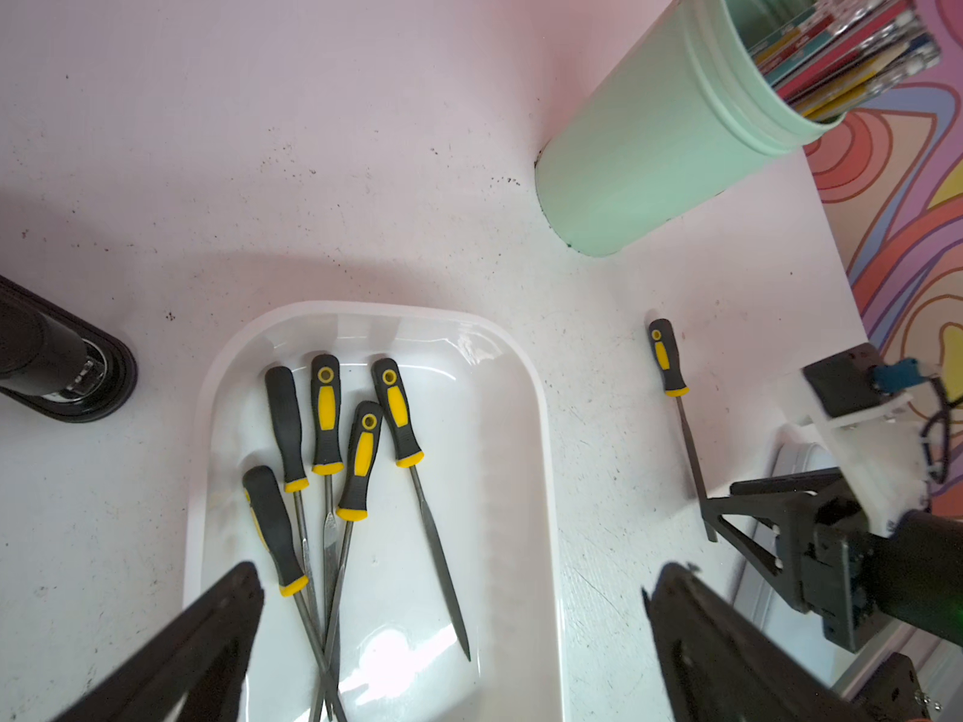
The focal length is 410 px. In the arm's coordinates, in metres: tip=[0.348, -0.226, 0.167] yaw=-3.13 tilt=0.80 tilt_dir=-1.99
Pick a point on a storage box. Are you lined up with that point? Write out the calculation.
Storage box: at (501, 478)
Where the gripper would land if lowered vertically: (354, 515)
Gap right in the image ≈ 0.087 m
Gap up in the image ≈ 0.017 m
Image right, in the arm's axes = (cos(yaw), sin(yaw)) = (cos(-3.13), sin(-3.13)) = (-1.000, -0.012)
Image up, in the arm's axes = (-sin(yaw), cos(yaw)) = (0.012, -1.000)
Move = gap right × image right + gap up × image up = 0.087 × (-1.000, -0.012) + 0.017 × (0.012, -1.000) = (-0.087, -0.018) m
Target = tip + move = (0.348, -0.226) + (-0.087, -0.018) = (0.261, -0.244) m
Distance to move = √((-0.087)² + (-0.018)²) = 0.089 m
Lined up (within 0.02 m)? 0.089 ≥ 0.02, so no
